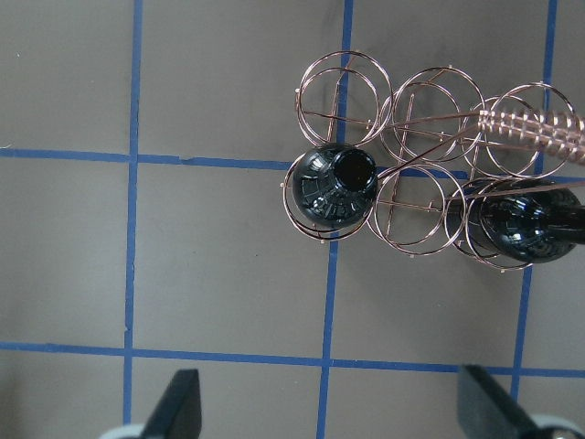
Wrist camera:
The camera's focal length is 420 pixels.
distance camera the surface at (x=309, y=390)
No need to be exact.
Answer: roughly 53 cm
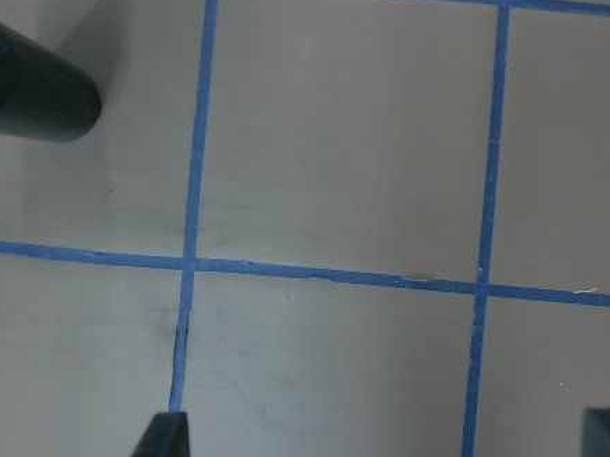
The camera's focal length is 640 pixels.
distance camera the surface at (x=99, y=51)
No need to be exact.
Answer: roughly 53 cm
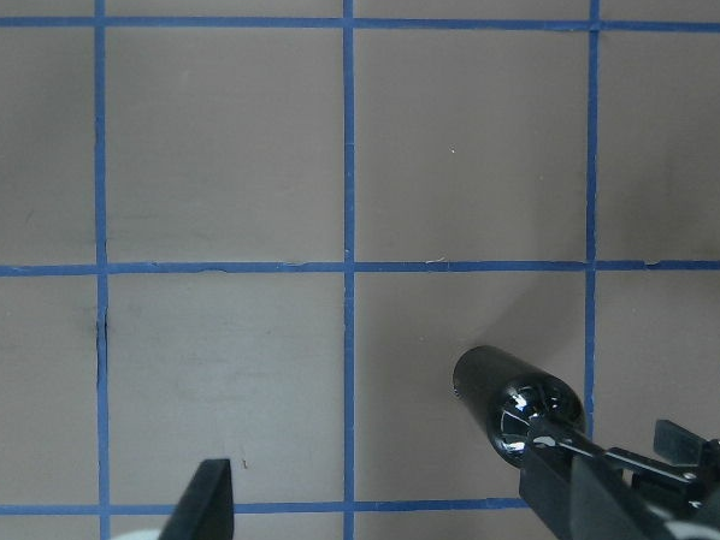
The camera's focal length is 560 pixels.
distance camera the surface at (x=359, y=326)
No need to be exact.
Answer: roughly 55 cm
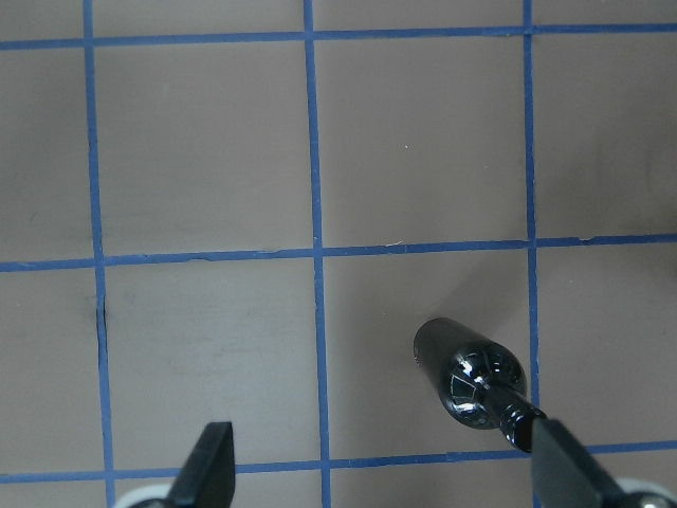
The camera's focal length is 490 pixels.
distance camera the surface at (x=586, y=221)
No need to be exact.
Answer: roughly 55 cm
